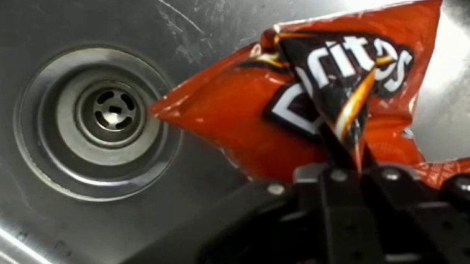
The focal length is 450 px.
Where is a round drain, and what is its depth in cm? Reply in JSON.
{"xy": [99, 148], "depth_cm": 35.9}
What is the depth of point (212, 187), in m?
0.35
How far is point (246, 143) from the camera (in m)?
0.16
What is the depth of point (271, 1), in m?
0.32
